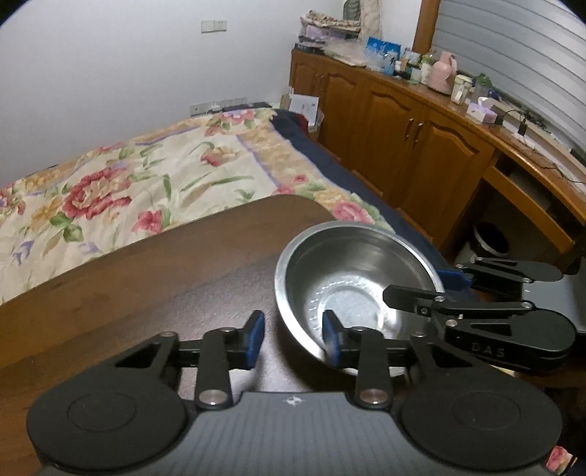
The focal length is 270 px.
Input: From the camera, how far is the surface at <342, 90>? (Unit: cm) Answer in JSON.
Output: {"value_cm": 136.0}
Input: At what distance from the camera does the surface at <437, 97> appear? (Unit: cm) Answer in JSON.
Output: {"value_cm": 100.5}
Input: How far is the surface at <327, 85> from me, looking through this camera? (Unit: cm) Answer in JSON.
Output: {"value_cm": 143.5}
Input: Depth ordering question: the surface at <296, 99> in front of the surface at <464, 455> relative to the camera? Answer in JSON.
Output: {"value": false}
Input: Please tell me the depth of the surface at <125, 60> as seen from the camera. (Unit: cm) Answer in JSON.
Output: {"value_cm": 105.8}
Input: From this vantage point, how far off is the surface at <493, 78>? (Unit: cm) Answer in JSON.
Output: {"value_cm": 92.6}
